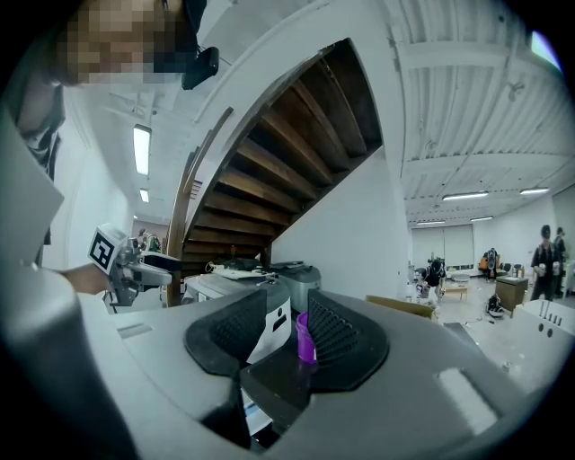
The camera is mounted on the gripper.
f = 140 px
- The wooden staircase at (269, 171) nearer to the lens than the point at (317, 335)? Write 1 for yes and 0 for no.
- 0
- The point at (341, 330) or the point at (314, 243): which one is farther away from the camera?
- The point at (314, 243) is deeper.
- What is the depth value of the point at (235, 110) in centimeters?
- I'd estimate 86.8 cm.
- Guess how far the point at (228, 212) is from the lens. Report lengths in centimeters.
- Around 139.5 cm.
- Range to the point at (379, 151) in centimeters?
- About 132.2 cm from the camera.
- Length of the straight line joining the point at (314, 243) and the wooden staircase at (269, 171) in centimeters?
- My estimate is 104.5 cm.
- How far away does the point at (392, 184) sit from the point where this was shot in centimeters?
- Somewhere near 123.8 cm.
